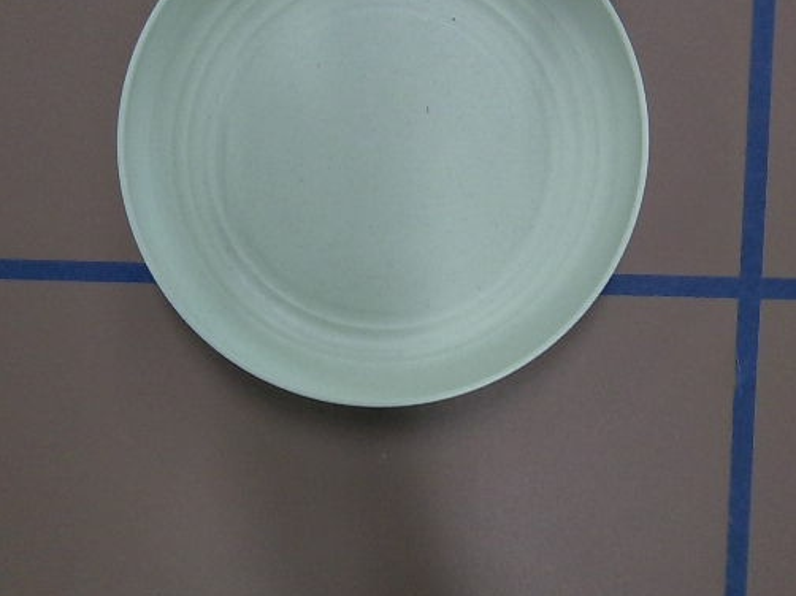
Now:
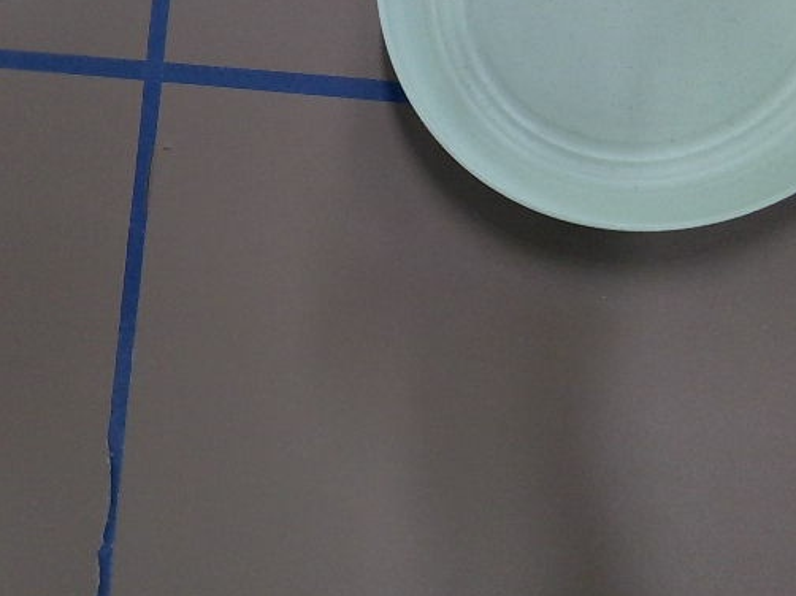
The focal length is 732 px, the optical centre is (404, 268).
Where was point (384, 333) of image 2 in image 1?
[175, 514]
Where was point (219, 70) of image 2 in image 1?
out of view
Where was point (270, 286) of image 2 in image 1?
[51, 478]
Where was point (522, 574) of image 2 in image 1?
out of view
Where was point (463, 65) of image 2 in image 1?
[223, 250]
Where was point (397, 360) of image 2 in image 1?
[191, 540]
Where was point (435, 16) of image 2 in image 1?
[189, 205]
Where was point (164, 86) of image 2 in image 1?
out of view
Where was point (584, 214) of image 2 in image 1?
[348, 393]
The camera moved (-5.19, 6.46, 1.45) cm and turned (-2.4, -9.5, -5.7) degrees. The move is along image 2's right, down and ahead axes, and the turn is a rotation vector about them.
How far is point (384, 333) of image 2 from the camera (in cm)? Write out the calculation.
Match in image 1: (175, 514)
Lens distortion: small
Corrected for the turn = (175, 514) rotated by (2.4, 9.5, 5.7) degrees = (284, 455)
Shift in y = 455 - 333 = 122 px
Pixels from centre = 455 - 268 = 187 px
Depth = (focal length * move down - pixels from centre * move ahead) / shift = (732 * 6.46 - 187 * 1.45) / 122 = (4728.72 - 271.15) / 122 = 4457.57 / 122 = 36.5 cm
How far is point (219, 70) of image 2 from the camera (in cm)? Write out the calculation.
Match in image 1: out of view, so can't triangulate
Depth by eye ~ 37.4 cm
